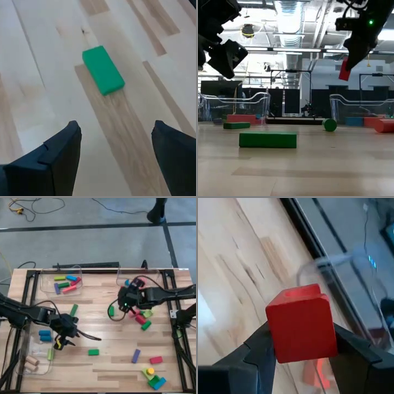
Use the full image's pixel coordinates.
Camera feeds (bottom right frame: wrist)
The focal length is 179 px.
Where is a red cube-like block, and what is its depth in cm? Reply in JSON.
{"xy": [302, 330], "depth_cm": 8.3}
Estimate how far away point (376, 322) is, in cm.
43.5
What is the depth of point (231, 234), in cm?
29.8
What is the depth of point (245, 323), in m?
0.271
